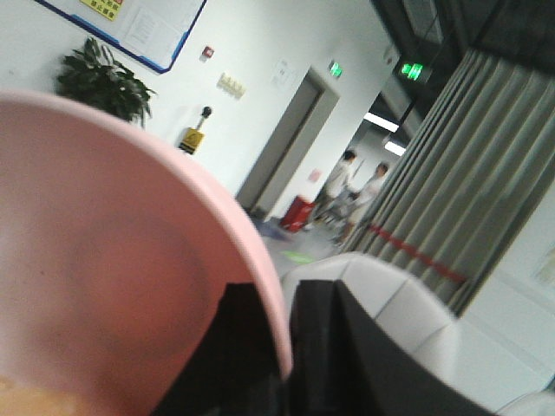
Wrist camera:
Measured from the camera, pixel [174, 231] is 0.14 m away.
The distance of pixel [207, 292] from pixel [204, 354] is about 0.06 m.
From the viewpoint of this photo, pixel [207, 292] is 0.15 m away.
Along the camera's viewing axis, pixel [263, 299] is 0.09 m out.
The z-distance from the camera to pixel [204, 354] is 0.08 m.
